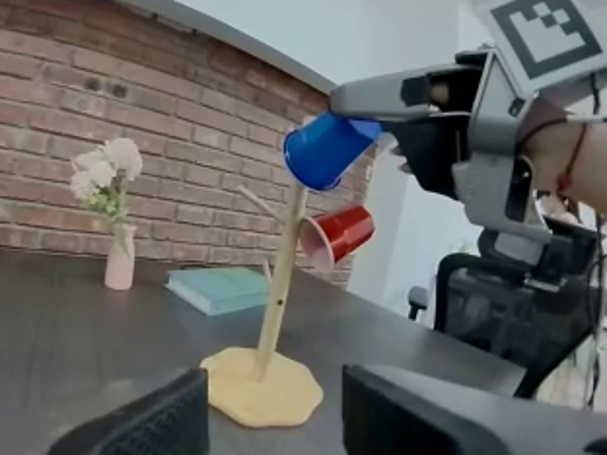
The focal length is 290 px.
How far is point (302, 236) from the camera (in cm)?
35.9
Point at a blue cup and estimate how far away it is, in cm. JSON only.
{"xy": [331, 142], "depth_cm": 24.9}
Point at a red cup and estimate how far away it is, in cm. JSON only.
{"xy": [327, 238], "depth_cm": 31.5}
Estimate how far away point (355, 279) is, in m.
1.30
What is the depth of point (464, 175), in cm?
17.5
